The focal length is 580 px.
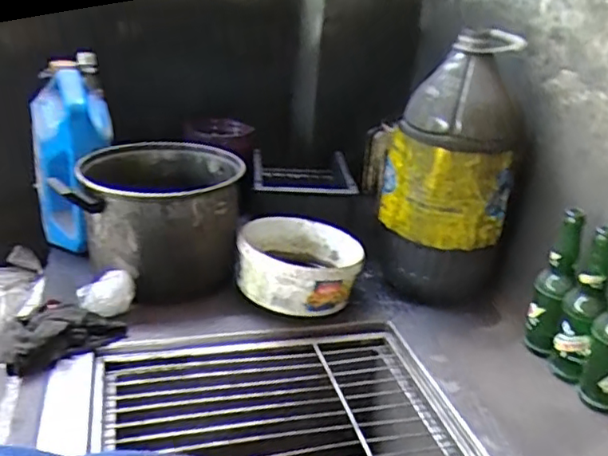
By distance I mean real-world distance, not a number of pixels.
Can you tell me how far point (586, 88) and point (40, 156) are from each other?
86.9 cm

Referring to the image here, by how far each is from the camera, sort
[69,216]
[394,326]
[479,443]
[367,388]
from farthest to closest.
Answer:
[69,216]
[394,326]
[367,388]
[479,443]

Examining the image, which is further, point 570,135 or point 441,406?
point 570,135

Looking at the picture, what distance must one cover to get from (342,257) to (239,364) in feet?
0.921

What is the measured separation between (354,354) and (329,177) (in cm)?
52.2

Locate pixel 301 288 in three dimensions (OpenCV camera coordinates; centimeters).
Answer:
(-0.4, 9.1, 86.8)

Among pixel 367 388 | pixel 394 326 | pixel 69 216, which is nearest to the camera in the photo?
pixel 367 388

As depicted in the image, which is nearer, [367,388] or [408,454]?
[408,454]

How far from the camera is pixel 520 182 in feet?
3.099

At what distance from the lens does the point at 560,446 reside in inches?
26.81

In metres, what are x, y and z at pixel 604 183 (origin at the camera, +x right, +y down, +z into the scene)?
(0.406, -0.060, 0.790)

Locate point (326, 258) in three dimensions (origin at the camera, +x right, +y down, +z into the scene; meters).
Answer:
(0.040, 0.054, 1.019)

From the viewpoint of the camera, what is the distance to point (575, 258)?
0.797 metres

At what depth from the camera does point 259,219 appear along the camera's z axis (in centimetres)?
99.5

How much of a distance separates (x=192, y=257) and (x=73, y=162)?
9.71 inches

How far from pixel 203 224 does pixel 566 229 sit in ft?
1.685

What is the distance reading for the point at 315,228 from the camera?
104.8cm

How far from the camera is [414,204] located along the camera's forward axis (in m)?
0.903

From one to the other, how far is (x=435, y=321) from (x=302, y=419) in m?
0.296

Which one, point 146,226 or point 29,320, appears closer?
point 29,320

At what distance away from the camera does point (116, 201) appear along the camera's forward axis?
32.74 inches

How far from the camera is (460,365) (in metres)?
0.821

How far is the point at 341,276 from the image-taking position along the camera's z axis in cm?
88.8
